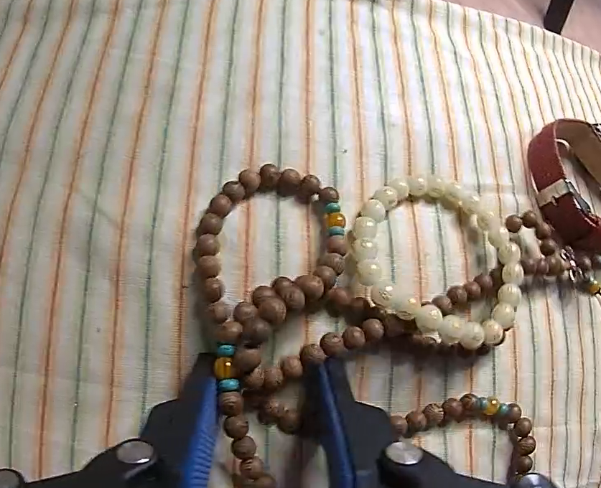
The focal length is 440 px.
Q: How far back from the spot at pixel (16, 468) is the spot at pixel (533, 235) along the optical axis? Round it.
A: 6 centimeters.
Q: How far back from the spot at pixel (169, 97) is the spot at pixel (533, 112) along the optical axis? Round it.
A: 4 centimeters.
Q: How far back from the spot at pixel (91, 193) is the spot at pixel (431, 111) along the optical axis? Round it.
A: 4 centimeters.
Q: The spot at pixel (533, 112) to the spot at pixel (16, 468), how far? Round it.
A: 24 centimeters.
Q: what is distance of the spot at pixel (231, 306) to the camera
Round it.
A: 12 centimeters.
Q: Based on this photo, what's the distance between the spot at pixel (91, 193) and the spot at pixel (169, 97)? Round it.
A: 4 centimeters.
